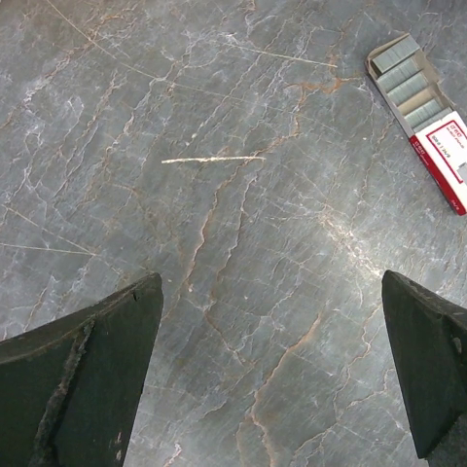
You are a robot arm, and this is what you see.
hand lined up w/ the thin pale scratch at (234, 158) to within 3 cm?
No.

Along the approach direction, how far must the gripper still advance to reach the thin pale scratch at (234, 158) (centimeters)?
Approx. 13.0 cm.

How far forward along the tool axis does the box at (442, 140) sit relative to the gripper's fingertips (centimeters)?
Approx. 14.6 cm.

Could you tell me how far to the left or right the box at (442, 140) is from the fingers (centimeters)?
Right: 12.3 cm.

